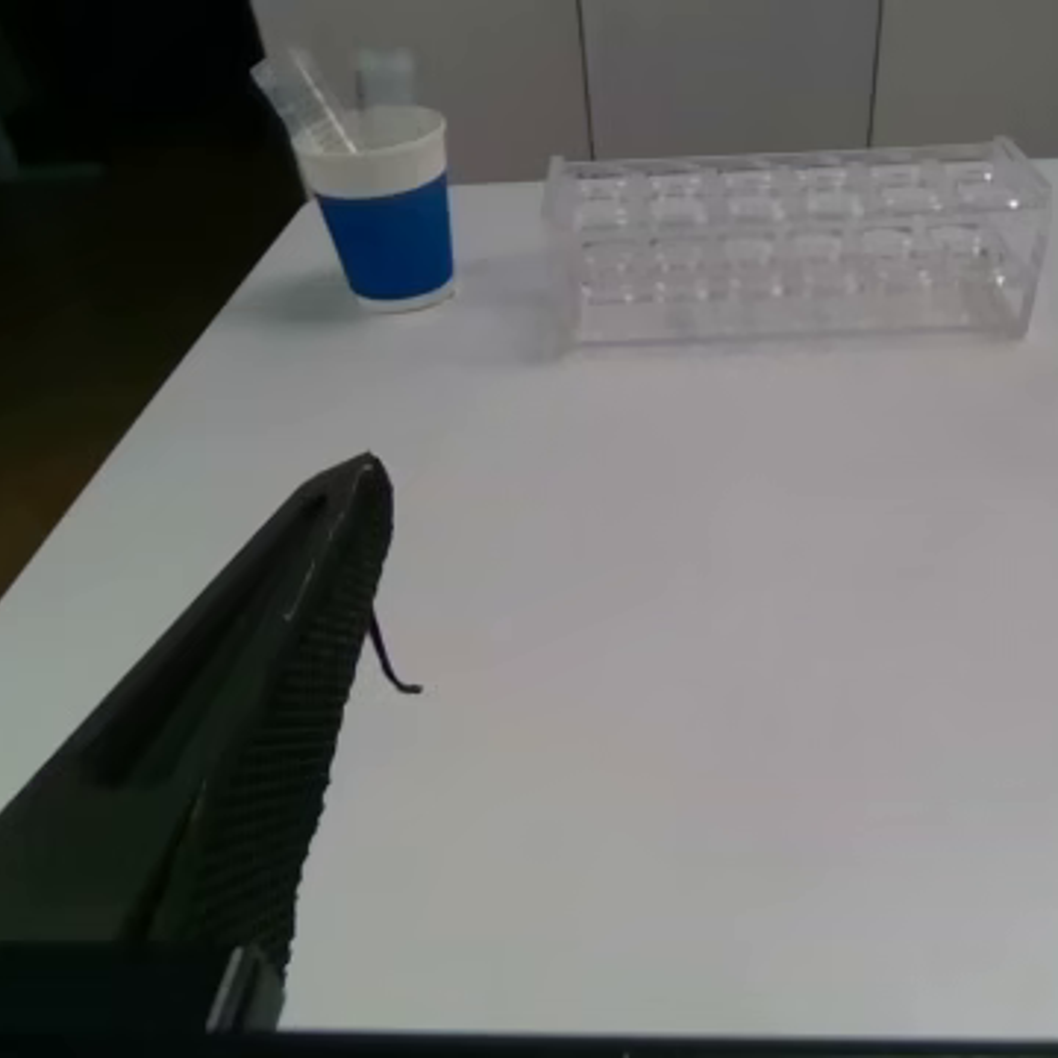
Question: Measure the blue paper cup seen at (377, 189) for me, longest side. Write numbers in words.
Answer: One hundred five millimetres.

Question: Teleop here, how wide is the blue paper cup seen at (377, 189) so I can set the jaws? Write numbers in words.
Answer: Sixty-three millimetres.

